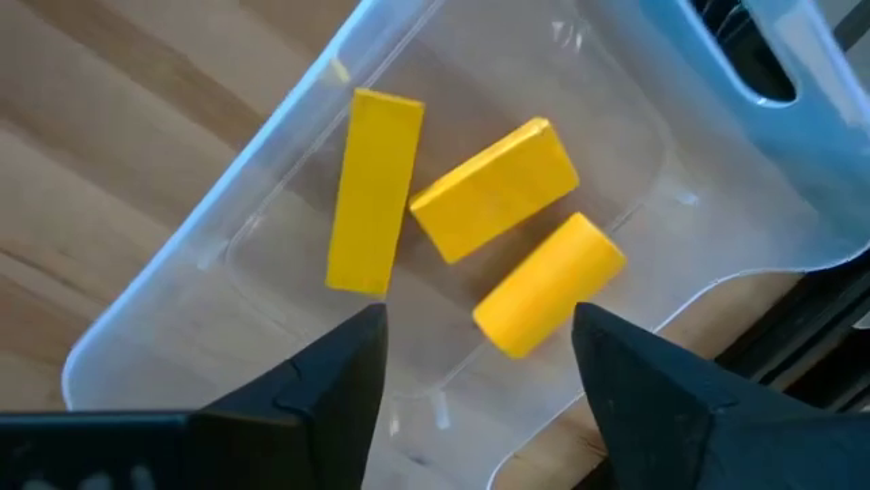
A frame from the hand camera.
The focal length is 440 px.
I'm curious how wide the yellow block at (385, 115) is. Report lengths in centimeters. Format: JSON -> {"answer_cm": 2.4}
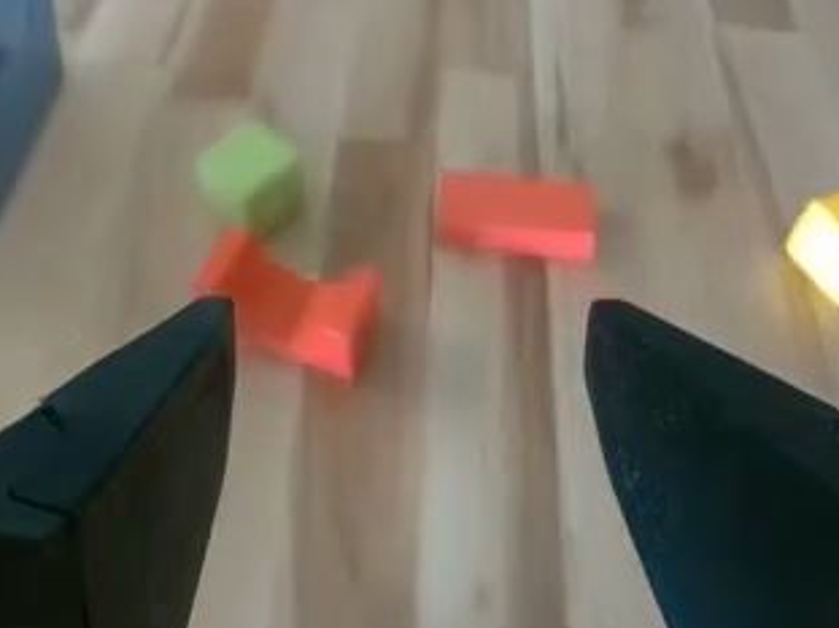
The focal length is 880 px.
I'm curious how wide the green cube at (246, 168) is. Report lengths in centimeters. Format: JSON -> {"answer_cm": 4.2}
